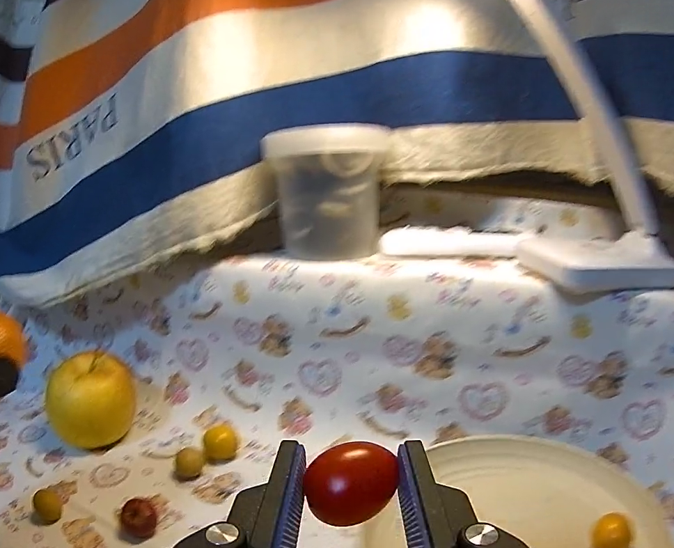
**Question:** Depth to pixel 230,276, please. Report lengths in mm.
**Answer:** 352

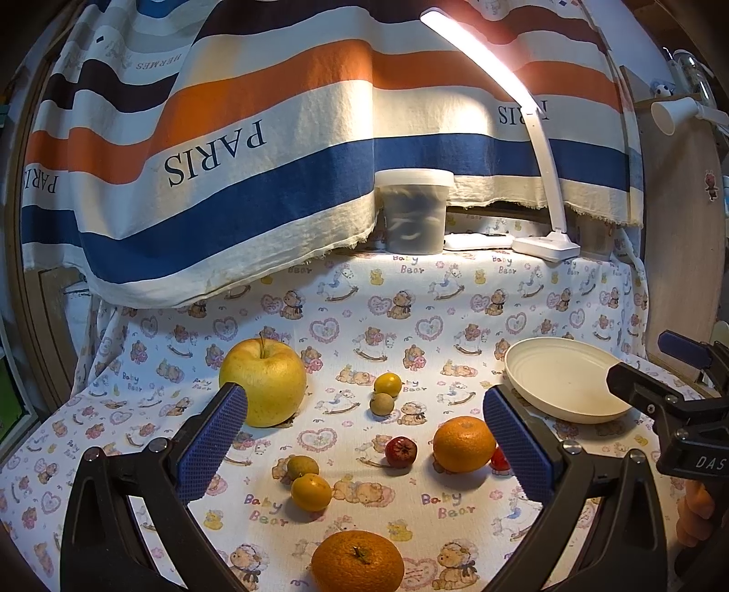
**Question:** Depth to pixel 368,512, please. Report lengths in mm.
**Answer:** 157

